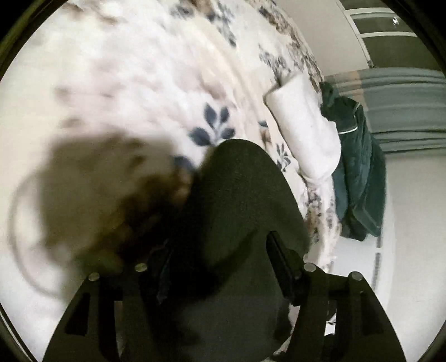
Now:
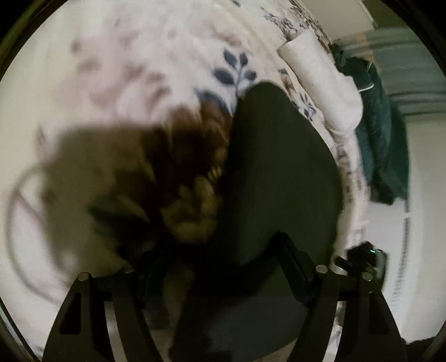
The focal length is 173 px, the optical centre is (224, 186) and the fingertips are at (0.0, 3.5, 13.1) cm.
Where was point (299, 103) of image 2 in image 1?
[274, 155]
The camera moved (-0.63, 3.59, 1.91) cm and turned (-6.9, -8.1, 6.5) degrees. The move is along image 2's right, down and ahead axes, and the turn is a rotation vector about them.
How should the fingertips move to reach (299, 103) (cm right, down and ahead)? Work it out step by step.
In image 1: (274, 155)
Lens distortion: too large to triangulate
Estimated depth ≈ 22.6 cm
Right of the camera ≈ 11.7 cm
Down from the camera ≈ -12.9 cm
From the fingertips = (right, down, depth) - fingertips = (11.7, -12.9, 22.6) - (0.0, 3.5, 13.1) = (11.7, -16.4, 9.5) cm
Between the fingers? no
